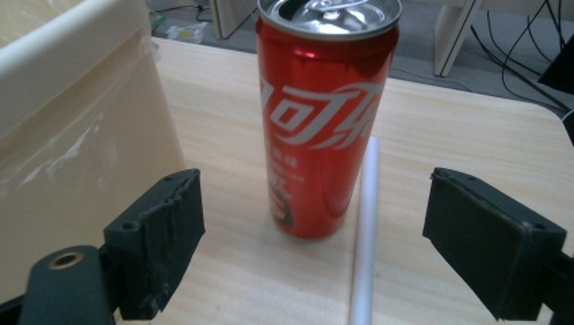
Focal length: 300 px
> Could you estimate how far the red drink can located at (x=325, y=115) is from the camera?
125 mm
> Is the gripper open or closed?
The gripper is open.
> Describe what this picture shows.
A robot gripper's two black fingers frame a light wooden tabletop holding a red can, a thin white rod and a cream-coloured container, with some dark cables in the background.
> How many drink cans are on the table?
There is one drink can on the table.
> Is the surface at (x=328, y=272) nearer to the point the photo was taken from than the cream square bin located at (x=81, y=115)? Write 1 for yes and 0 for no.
0
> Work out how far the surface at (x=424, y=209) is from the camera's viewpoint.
223 mm
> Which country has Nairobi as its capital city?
Nairobi is the capital of Kenya.
